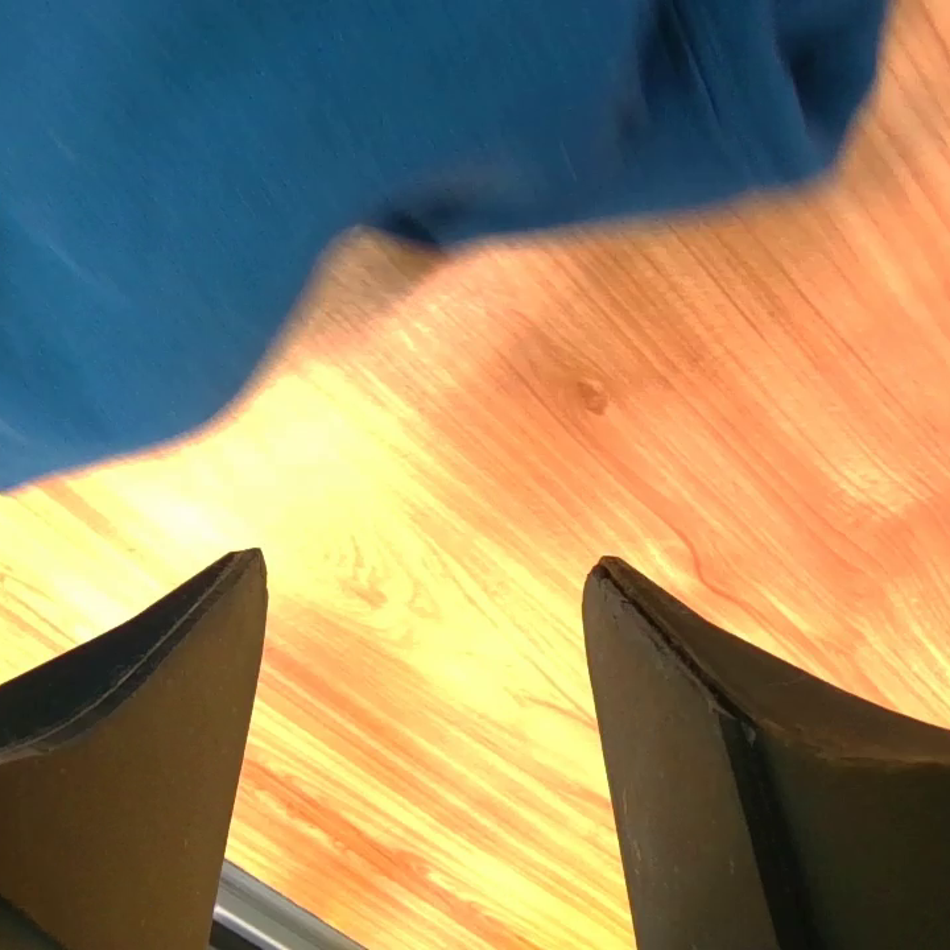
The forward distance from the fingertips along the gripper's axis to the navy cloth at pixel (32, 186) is 75 mm.
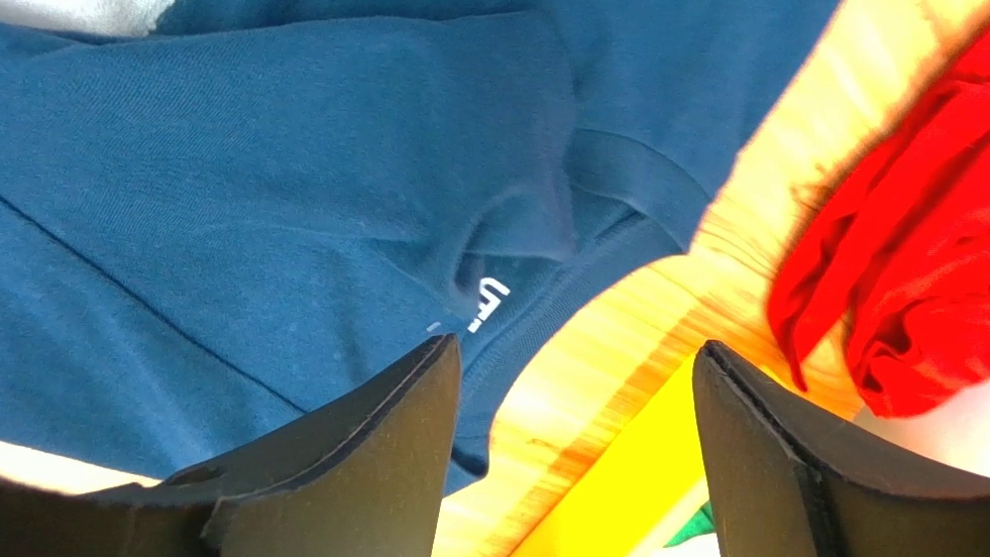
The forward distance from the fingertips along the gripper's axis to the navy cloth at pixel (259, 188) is 62 mm.
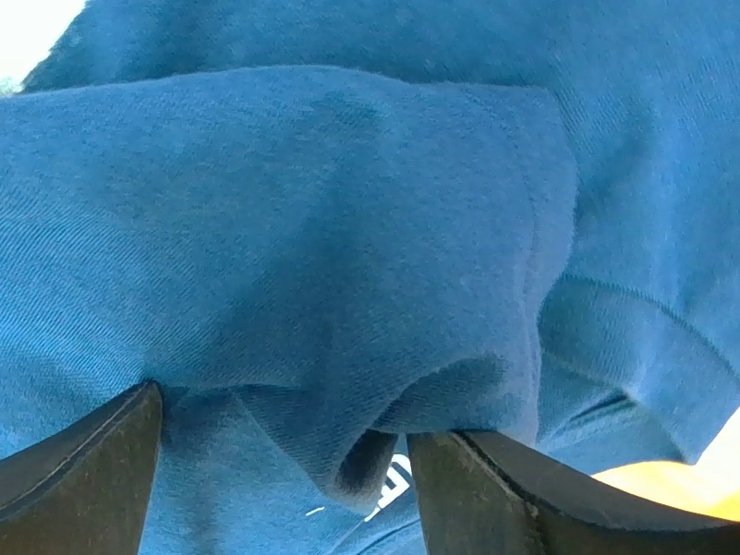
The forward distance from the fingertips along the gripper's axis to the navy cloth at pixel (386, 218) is 13 mm.
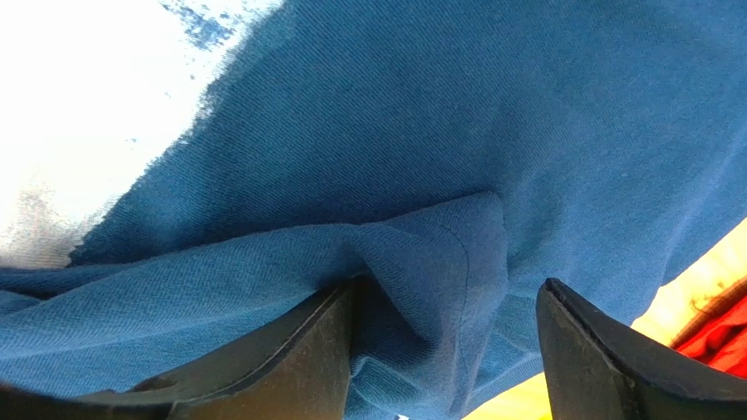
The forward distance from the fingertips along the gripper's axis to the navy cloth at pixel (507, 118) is 26 mm.
